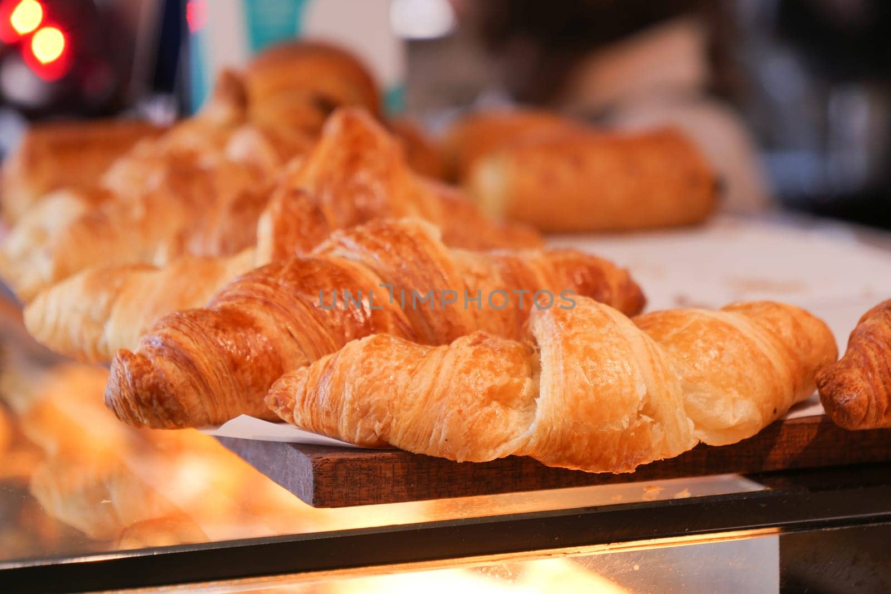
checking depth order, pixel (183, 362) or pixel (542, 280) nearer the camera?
pixel (183, 362)
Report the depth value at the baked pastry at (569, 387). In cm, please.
40 centimetres
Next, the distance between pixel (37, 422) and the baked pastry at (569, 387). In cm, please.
17 centimetres
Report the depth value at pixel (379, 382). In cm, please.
41 centimetres
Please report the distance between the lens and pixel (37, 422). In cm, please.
46 centimetres
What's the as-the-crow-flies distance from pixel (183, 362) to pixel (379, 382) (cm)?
6 centimetres
